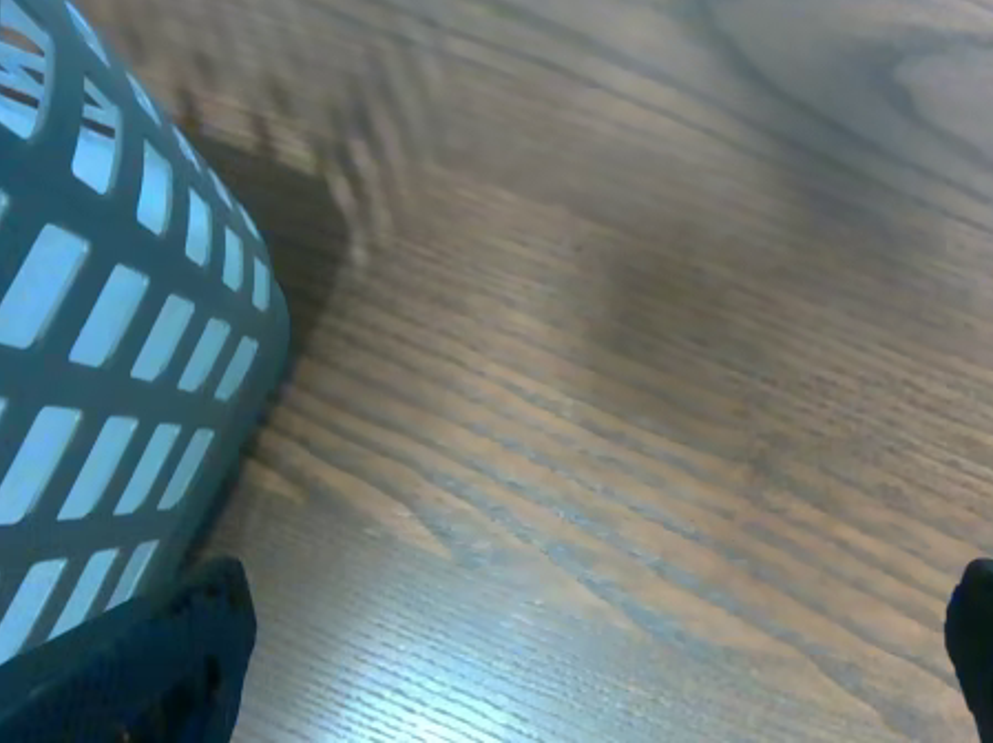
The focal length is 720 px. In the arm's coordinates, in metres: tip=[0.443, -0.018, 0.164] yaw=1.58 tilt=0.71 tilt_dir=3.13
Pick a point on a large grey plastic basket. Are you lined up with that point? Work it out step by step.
Large grey plastic basket: at (38, 326)
Where the gripper would land if it went straight down: (586, 559)
Gap right in the image ≈ -0.107 m
Gap up in the image ≈ 0.047 m
Image right, in the arm's axes = (cos(yaw), sin(yaw)) = (cos(1.58), sin(1.58)) = (-0.009, 1.000)
Image up, in the arm's axes = (-sin(yaw), cos(yaw)) = (-1.000, -0.009)
Move = gap right * image right + gap up * image up = -0.107 * (-0.009, 1.000) + 0.047 * (-1.000, -0.009) = (-0.046, -0.107) m
Goal = tip + move = (0.443, -0.018) + (-0.046, -0.107) = (0.397, -0.125) m
Length of the move = sqrt((-0.046)^2 + (-0.107)^2) = 0.116 m
Lined up (within 0.02 m)? 0.116 >= 0.02, so no
